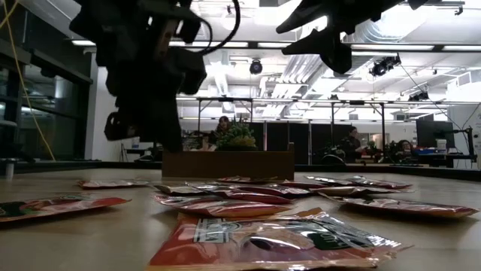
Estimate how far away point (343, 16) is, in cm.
36.4
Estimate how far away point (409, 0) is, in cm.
36.8
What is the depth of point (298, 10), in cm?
34.5
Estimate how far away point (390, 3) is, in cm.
34.9
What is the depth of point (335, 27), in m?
0.37
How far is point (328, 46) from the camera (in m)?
0.37
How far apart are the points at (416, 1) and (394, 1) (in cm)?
3.8
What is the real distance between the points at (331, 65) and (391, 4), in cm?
11.4
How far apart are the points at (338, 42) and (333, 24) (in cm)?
2.9
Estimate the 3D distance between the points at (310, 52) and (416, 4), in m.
0.17
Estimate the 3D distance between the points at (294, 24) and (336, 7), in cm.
6.3
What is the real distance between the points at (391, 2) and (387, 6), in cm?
0.7
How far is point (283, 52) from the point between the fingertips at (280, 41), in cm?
1.7
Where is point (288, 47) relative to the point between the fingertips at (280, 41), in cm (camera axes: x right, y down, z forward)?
1.5, 0.3, 1.3
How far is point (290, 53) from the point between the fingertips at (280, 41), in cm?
2.4
